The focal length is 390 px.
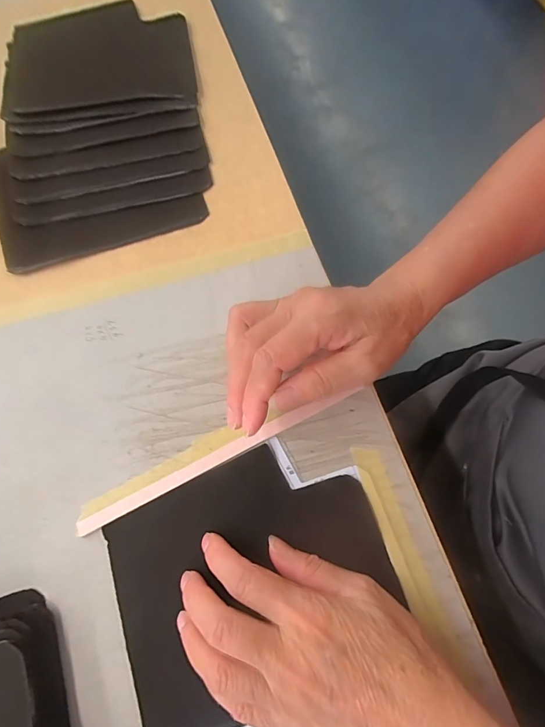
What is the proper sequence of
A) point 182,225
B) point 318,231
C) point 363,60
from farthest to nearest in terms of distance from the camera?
point 363,60
point 318,231
point 182,225

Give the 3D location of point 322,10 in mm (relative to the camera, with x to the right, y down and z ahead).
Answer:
(184, -1306, 1576)

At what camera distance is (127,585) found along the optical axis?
0.240 meters

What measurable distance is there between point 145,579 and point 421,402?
0.309m

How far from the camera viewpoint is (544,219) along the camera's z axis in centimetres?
29.5

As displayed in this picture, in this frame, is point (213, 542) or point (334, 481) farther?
point (334, 481)

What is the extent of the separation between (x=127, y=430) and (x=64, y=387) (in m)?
0.060

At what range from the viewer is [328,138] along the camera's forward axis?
135.9 centimetres

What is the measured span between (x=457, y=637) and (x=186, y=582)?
0.170 metres

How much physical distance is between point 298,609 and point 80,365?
0.743 feet

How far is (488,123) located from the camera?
1.284m

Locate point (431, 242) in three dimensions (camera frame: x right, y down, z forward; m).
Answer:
(0.114, -0.086, 0.294)

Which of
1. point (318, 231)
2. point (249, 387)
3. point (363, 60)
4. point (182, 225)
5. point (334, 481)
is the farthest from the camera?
point (363, 60)

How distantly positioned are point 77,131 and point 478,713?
0.495 meters

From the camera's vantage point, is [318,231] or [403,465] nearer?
[403,465]

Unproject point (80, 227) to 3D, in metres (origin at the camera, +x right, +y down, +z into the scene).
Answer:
(-0.161, -0.113, 0.337)

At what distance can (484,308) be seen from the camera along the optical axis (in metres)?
0.478

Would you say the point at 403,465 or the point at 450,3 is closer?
the point at 403,465

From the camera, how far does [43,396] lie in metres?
0.289

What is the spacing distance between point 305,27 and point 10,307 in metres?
1.680

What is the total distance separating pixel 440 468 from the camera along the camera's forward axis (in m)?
0.375

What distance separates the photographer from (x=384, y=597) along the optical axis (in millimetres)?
218

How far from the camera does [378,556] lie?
0.814 feet
